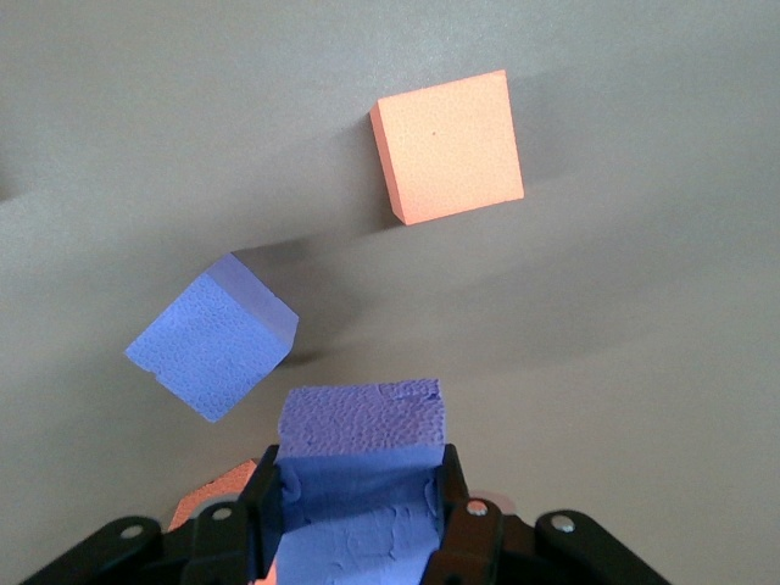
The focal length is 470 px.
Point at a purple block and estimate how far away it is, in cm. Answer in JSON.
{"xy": [221, 338], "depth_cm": 23.8}
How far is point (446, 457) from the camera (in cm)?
14.5
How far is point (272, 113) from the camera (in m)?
0.261
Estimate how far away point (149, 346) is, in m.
0.235
